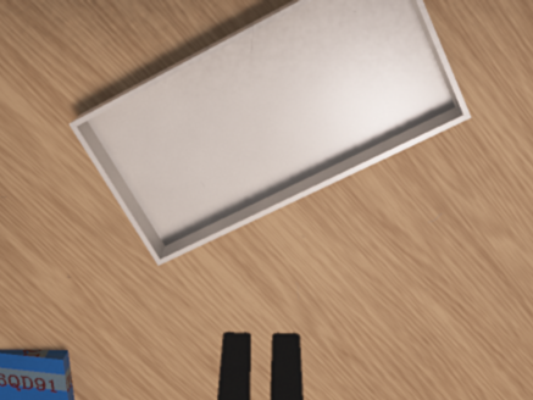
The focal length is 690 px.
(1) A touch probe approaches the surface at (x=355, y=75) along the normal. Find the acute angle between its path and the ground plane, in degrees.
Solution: 90
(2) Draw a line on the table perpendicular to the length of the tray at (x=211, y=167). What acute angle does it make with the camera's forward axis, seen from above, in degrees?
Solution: 27
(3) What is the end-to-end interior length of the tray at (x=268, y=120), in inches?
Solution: 6.1
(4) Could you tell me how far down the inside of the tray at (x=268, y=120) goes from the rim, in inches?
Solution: 0.6
